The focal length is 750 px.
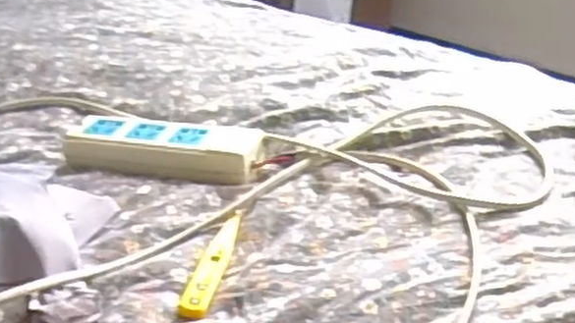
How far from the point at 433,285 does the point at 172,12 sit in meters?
0.600

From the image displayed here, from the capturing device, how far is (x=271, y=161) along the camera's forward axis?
70.0 centimetres

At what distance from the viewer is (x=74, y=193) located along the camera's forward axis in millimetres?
657

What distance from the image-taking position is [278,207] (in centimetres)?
61.8

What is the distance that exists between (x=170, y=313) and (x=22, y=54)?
1.567 feet

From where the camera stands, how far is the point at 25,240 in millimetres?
565

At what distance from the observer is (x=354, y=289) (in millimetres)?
510

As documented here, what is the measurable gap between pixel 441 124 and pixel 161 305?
30.7cm

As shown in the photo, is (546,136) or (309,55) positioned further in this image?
(309,55)

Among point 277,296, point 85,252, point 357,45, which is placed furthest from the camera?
point 357,45

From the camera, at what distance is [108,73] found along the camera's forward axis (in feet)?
2.747

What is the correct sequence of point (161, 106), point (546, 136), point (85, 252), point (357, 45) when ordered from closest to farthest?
point (85, 252) < point (546, 136) < point (161, 106) < point (357, 45)

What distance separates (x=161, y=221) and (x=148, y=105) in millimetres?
207

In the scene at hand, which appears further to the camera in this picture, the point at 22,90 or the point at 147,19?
the point at 147,19

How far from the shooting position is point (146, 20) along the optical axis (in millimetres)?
946

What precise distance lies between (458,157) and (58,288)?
0.336 meters

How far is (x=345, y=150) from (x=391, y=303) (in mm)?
194

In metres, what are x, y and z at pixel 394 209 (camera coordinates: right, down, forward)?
(0.084, 0.038, 0.585)

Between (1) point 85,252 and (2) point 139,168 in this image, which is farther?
(2) point 139,168

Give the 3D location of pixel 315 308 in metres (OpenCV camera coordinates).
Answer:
(0.019, 0.100, 0.508)

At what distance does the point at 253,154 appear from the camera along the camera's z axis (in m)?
0.681

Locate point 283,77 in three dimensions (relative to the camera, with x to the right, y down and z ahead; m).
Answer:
(-0.004, -0.092, 0.807)

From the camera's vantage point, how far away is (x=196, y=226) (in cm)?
61.0
